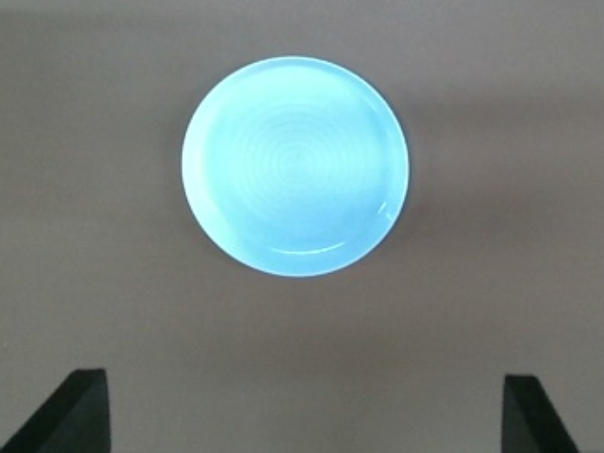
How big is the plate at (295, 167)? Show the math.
Real size ~ 18.8 cm
Opposite edges: (215, 86), (376, 247)
Size in the image = sqrt((376 - 215)**2 + (247 - 86)**2) = 228 px
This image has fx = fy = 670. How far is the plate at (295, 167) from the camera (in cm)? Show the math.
Distance from the camera = focal length * real size / size in the image = 670 * 18.8 / 228 = 55.2 cm
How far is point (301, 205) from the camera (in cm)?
57.1
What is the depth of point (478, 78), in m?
0.547
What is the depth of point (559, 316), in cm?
58.8
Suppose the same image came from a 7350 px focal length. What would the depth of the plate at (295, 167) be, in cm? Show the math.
Distance from the camera = focal length * real size / size in the image = 7350 * 18.8 / 228 = 606.1 cm
